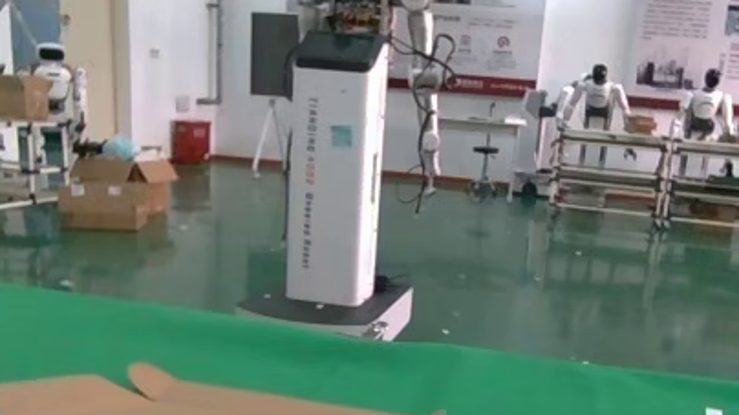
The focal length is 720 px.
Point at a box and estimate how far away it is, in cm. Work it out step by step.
Location: (110, 196)
Endpoints: (59, 193), (169, 193)
Size in pixels = 169 - 59 = 110 px
Actual size ~ 73.0 cm
Depth = focal length * actual size / size in pixels = 720 * 73.0 / 110 = 477.8 cm
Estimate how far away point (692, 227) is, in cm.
596.3
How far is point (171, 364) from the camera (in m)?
0.741
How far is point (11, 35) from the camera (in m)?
5.197
